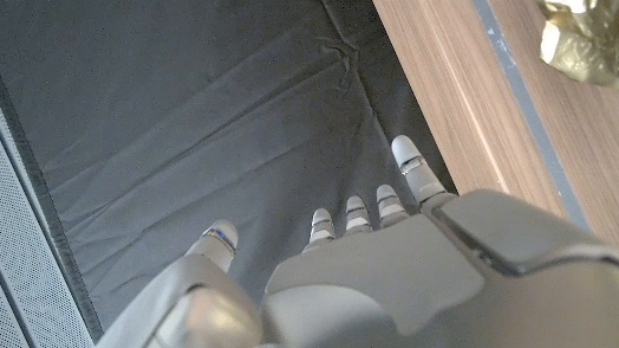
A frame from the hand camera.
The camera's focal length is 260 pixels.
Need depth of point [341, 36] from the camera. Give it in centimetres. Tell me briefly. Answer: 51.7 cm or so.
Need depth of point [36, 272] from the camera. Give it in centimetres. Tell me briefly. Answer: 109.2 cm or so.
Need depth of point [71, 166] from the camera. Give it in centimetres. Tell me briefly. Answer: 60.1 cm or so.
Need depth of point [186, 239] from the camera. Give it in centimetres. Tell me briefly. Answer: 56.2 cm or so.
